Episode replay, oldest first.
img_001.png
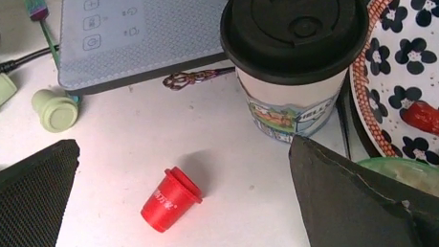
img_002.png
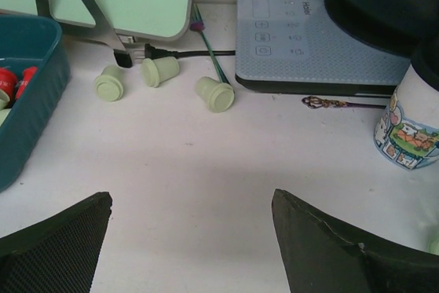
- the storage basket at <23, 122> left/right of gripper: left
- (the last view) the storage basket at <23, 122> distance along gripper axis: 152 millimetres
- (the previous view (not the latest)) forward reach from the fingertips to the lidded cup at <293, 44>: 74 millimetres
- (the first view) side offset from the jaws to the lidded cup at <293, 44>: right 65 millimetres
